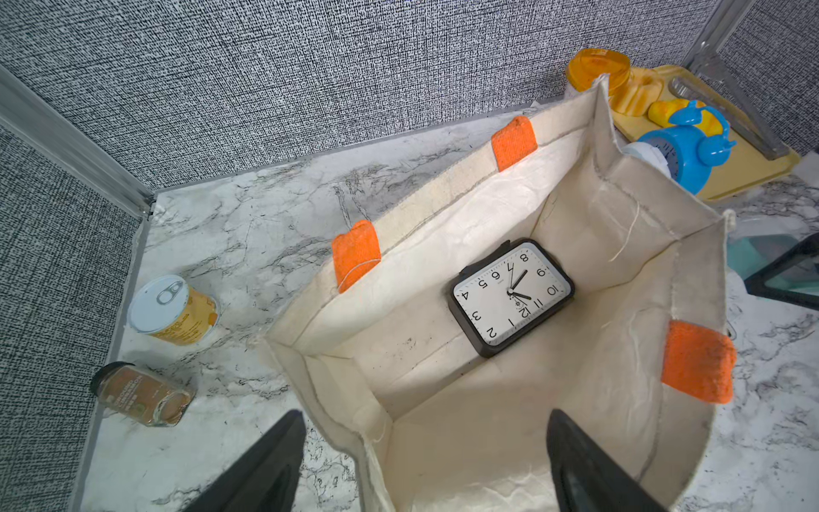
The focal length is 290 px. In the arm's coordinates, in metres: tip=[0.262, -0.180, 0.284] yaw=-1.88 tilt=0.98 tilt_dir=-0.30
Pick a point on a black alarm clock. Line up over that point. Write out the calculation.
Black alarm clock: at (510, 290)
Going straight down, the gripper lands at: (425, 431)
Gap right in the picture ≈ 0.115 m
Gap up in the picture ≈ 0.151 m
Picture right, in the arm's axes = (cos(yaw), sin(yaw)) = (cos(-1.88), sin(-1.88)) = (-0.304, -0.953)
Picture up, in the arm's axes = (-sin(yaw), cos(yaw)) = (0.953, -0.304)
Move = gap right * picture right + gap up * picture up = 0.115 * (-0.304, -0.953) + 0.151 * (0.953, -0.304) = (0.109, -0.155) m
Target = tip + move = (0.262, -0.180) + (0.109, -0.155) = (0.371, -0.335) m
Length of the move = sqrt(0.109^2 + (-0.155)^2) = 0.189 m
Lined up to begin with (within 0.02 m)? 0.189 >= 0.02, so no
